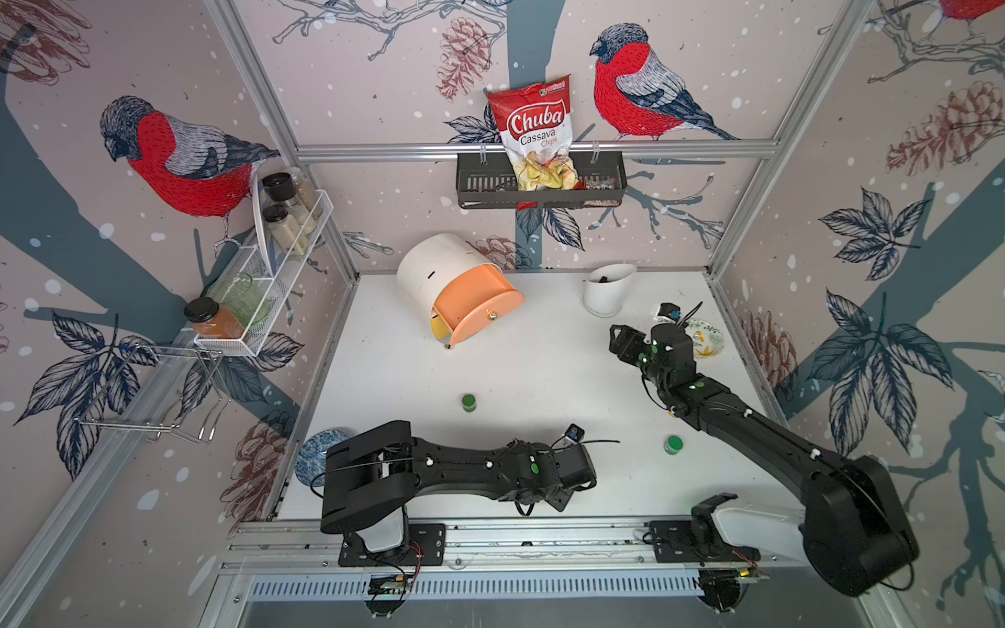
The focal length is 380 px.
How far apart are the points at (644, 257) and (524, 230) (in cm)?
40.5
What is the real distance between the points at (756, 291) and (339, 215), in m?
1.223
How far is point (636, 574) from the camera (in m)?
0.718
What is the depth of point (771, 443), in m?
0.496
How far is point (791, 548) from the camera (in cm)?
49.8
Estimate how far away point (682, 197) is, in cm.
110.4
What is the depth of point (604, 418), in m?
0.918
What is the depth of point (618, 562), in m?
0.735
